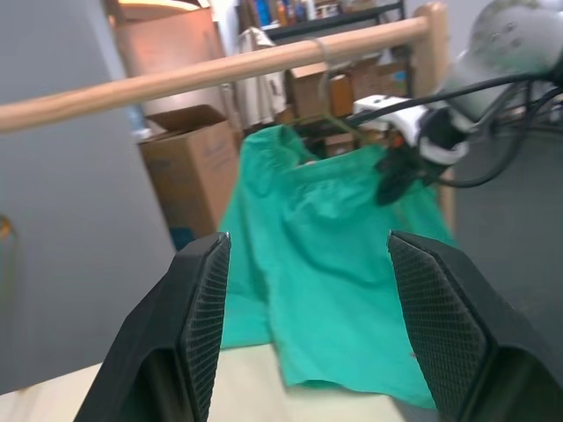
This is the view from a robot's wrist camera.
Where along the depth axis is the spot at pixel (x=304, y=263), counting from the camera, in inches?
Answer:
That's 16.5 inches.
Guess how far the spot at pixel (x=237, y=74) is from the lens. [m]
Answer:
Its depth is about 0.348 metres.
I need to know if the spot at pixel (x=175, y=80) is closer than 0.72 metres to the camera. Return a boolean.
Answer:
True
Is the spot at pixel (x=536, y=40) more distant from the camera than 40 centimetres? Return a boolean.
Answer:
False
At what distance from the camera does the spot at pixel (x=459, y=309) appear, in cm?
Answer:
6.6 centimetres or so.
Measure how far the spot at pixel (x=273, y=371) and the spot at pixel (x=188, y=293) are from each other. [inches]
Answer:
Approximately 12.9 inches.
